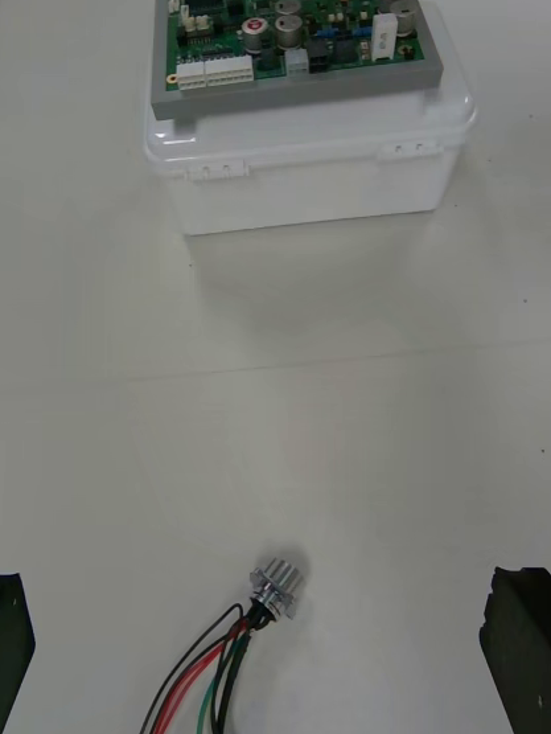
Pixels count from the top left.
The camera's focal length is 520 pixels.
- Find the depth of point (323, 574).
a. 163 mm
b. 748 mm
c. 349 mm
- c
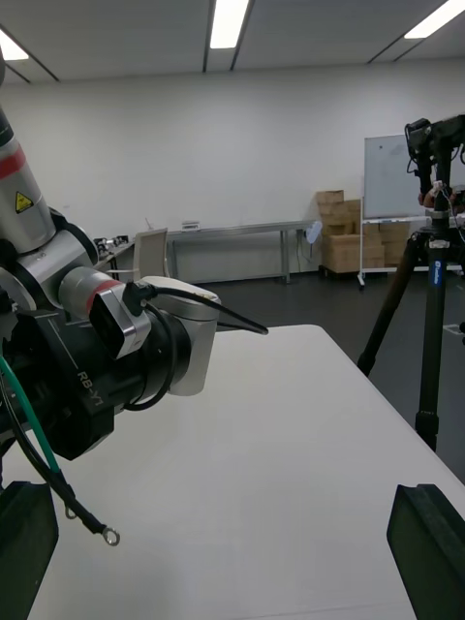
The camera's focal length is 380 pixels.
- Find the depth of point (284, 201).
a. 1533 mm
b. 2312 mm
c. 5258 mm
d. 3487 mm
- c
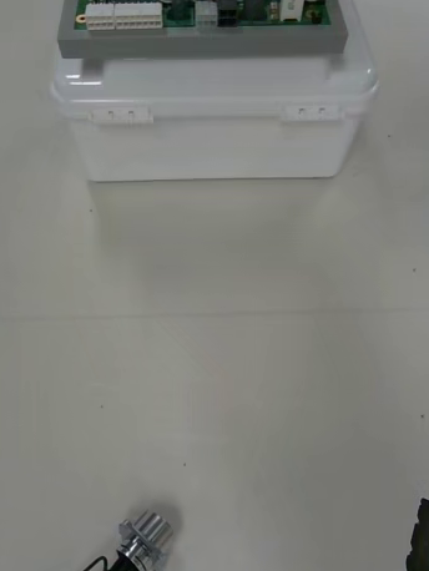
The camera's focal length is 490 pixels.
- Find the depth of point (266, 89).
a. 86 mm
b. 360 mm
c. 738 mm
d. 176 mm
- b
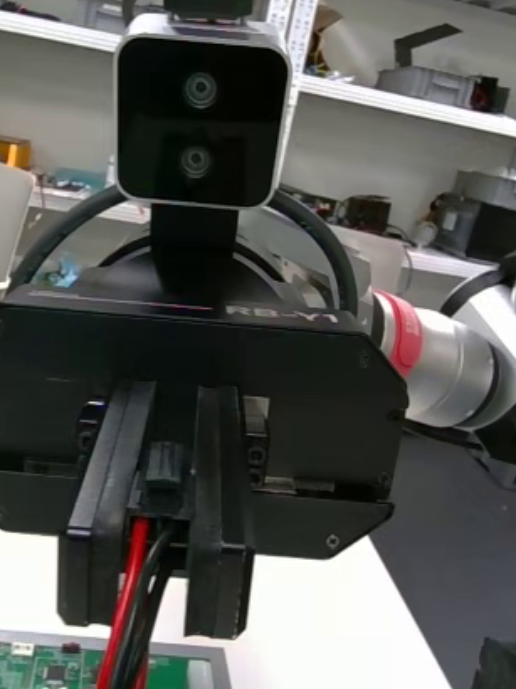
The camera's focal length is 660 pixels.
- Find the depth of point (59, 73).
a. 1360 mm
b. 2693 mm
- b
